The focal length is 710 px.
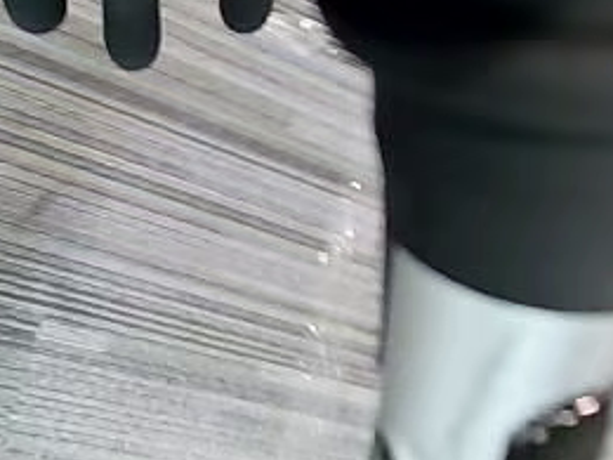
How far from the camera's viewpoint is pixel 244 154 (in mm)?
644

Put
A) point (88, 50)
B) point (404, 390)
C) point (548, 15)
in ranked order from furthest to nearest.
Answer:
point (88, 50), point (404, 390), point (548, 15)

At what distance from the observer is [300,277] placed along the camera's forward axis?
26.84 inches

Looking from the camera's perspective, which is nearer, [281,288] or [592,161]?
[592,161]

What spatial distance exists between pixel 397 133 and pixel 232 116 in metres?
0.56

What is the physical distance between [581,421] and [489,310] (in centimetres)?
2.1

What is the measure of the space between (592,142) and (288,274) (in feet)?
1.98

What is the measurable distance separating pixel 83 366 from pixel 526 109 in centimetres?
56.0

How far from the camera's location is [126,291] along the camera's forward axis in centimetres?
59.4

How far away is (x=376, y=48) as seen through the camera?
0.258 feet

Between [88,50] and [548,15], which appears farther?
[88,50]

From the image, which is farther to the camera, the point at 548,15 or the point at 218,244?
the point at 218,244

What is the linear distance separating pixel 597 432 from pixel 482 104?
0.179 feet

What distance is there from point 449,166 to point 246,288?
1.888ft

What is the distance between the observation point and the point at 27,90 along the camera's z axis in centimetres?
54.3

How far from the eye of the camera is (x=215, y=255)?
0.64m

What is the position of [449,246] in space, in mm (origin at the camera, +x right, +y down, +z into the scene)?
(17, 2, 93)

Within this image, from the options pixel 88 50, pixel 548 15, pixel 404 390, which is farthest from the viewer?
pixel 88 50

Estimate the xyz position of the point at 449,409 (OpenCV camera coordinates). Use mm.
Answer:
(19, 24, 104)

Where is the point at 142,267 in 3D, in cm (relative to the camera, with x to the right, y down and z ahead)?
(-14.0, 3.1, 60.1)

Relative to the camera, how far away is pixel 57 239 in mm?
563

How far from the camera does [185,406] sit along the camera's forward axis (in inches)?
24.68

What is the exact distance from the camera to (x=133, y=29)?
223 millimetres
